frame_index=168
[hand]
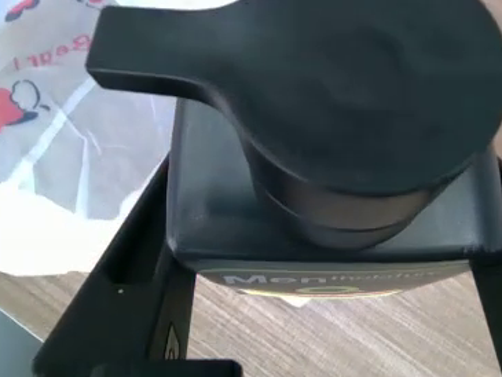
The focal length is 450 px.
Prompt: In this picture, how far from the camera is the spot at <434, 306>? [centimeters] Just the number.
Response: 34

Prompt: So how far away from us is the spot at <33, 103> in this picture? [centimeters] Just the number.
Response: 37

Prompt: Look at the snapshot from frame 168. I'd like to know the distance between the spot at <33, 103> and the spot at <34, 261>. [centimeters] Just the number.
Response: 15

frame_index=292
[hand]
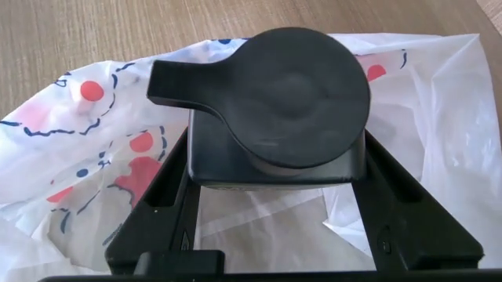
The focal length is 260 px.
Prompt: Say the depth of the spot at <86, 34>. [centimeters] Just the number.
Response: 24

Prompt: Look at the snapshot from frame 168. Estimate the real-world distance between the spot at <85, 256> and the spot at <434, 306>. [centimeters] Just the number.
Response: 26

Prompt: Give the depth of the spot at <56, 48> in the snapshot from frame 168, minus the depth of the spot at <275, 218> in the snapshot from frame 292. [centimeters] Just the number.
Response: 19

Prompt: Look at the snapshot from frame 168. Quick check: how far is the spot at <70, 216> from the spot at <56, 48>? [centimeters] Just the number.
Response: 16

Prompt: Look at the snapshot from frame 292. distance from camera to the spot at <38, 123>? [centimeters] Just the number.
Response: 12

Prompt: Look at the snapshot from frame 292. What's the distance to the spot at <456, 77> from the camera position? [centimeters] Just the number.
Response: 14

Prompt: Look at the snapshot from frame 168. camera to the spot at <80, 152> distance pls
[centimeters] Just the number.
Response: 36

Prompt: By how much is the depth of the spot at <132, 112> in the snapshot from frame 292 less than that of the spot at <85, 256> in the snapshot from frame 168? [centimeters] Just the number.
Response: 14

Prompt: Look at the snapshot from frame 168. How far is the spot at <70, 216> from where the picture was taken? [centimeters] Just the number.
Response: 32

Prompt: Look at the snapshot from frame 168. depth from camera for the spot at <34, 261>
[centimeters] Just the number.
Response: 28

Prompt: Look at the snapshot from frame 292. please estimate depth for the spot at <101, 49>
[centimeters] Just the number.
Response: 23

